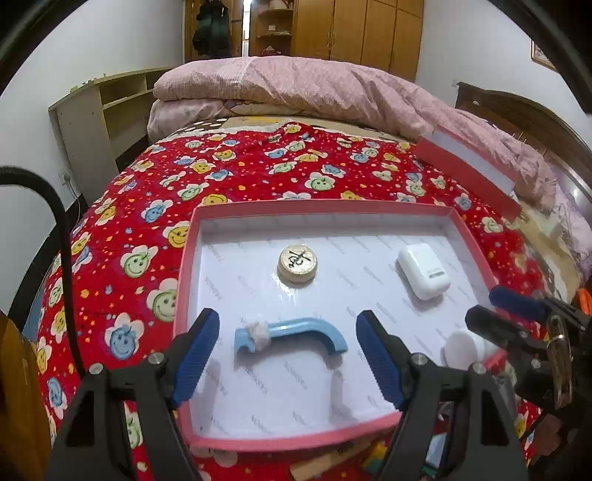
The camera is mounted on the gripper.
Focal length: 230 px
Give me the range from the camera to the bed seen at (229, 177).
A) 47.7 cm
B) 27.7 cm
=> B) 27.7 cm
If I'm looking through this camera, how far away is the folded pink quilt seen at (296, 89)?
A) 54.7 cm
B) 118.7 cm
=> A) 54.7 cm
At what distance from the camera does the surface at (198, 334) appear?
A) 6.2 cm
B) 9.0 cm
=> B) 9.0 cm
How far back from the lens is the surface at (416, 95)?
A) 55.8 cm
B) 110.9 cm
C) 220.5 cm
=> A) 55.8 cm
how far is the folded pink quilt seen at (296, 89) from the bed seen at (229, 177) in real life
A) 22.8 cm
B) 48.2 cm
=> B) 48.2 cm
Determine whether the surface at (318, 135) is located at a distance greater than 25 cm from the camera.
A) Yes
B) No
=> A) Yes
